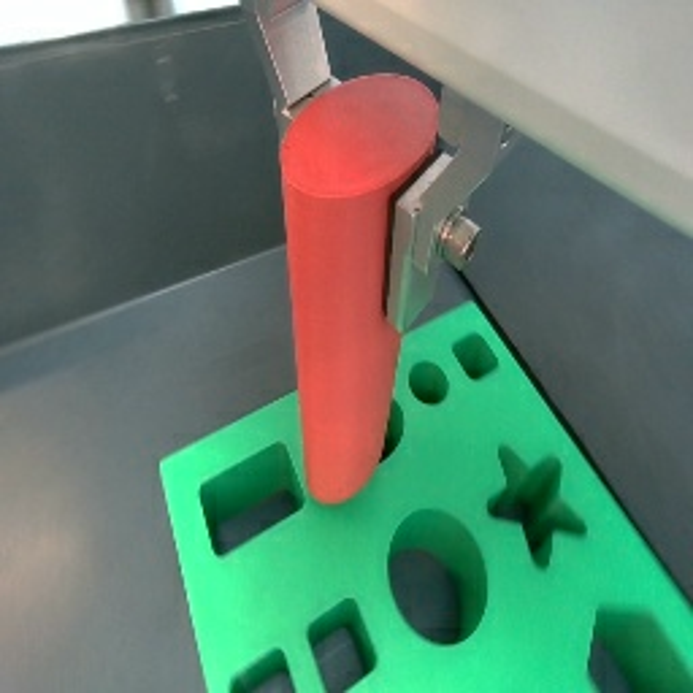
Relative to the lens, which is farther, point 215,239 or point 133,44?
point 215,239

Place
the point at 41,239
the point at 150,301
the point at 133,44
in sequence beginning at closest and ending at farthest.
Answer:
the point at 133,44, the point at 41,239, the point at 150,301

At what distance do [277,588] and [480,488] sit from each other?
0.12m

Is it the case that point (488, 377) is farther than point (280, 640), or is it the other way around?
point (488, 377)

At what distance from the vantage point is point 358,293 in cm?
12.8

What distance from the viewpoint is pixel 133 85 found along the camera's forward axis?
29.8cm

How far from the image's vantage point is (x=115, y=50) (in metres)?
0.29

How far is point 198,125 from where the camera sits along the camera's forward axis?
12.91 inches

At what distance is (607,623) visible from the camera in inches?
9.03

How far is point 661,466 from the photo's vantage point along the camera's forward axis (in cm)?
27.8

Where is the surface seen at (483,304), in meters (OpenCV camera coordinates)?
(0.130, -0.028, 0.380)

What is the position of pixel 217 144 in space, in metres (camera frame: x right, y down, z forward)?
(-0.098, -0.122, 0.340)

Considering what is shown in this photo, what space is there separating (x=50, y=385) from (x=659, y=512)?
436mm

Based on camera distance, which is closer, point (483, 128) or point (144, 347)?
point (483, 128)

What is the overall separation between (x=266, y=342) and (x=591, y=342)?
0.25 meters

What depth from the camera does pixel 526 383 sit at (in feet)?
0.93

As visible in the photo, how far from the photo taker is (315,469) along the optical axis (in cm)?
20.1

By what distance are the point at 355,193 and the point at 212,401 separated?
243 mm

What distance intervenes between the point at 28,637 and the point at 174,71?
288 mm

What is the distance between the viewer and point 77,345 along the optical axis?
0.34 m

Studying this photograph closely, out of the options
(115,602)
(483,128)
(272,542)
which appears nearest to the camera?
(483,128)

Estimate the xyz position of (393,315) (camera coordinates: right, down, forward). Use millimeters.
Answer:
(17, -7, 132)

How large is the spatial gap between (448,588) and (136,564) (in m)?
0.19
